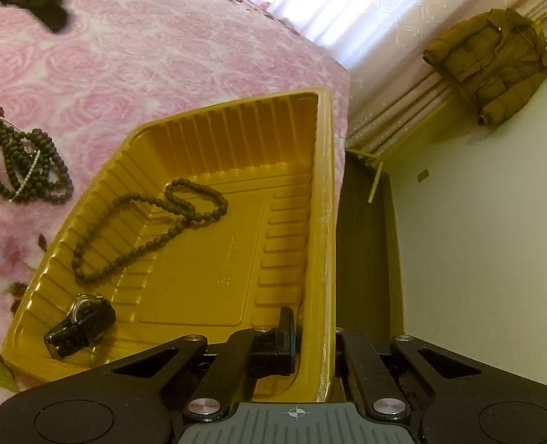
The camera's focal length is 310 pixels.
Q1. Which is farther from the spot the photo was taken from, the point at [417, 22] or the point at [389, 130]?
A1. the point at [389, 130]

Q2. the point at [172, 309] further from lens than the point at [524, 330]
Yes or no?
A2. no

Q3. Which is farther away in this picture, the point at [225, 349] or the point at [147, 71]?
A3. the point at [147, 71]

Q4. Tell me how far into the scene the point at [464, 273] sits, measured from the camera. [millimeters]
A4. 1109 millimetres

